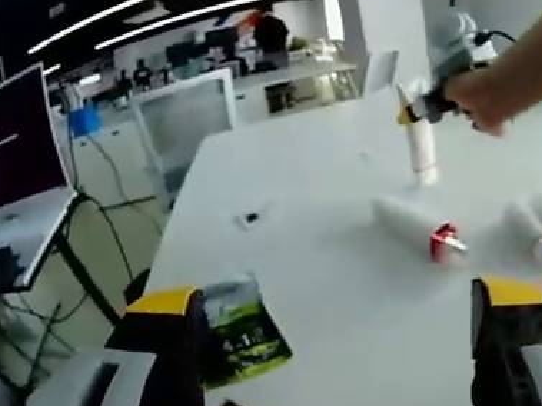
**Is the surface at 87,246 further away from the camera than the surface at 375,259?**
yes

**Please give distance of the surface at 441,289 from the surface at 375,259. Give it in m. Leave out the unit.**
0.10

**How far is the surface at 402,19 beyond the surface at 175,182 as seen from the camera, in m? Leave out the unit.**
1.02

**When you look at this photo, can you tell me which of the two, the surface at 465,125 or the surface at 102,288, is positioned farther away from the camera that took it?**
surface at 102,288

